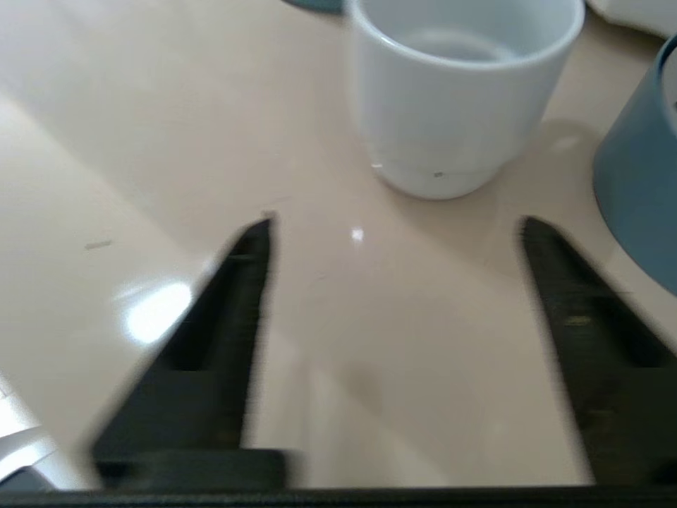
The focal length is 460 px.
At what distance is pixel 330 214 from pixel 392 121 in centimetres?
5.0

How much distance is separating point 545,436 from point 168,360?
0.119 metres

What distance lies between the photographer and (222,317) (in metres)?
0.090

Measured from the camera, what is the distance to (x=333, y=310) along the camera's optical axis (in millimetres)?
168

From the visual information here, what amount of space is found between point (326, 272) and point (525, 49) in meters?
0.106

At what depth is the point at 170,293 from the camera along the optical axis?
0.175 metres

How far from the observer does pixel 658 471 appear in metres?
0.061

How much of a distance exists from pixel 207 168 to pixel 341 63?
93 mm

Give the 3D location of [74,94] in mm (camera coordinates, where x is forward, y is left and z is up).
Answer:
(239, 134, 81)

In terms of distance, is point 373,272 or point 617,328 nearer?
point 617,328

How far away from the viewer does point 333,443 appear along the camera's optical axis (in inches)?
5.66

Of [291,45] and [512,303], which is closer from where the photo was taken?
[512,303]

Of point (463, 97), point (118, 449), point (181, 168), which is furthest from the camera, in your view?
point (181, 168)

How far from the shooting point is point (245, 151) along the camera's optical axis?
8.33 inches

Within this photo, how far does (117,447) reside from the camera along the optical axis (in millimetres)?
64

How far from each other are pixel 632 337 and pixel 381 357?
0.089 m

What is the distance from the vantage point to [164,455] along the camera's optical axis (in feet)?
0.204

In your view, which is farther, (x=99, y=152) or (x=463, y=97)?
(x=99, y=152)

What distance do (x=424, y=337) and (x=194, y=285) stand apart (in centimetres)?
8.9

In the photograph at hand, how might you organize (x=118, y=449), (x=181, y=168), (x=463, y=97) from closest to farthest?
1. (x=118, y=449)
2. (x=463, y=97)
3. (x=181, y=168)

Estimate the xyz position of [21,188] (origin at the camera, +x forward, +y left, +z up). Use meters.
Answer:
(0.207, 0.139, 0.029)

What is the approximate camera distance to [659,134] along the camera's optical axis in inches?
5.70

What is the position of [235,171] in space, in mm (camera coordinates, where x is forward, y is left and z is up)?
(206, 45, 37)
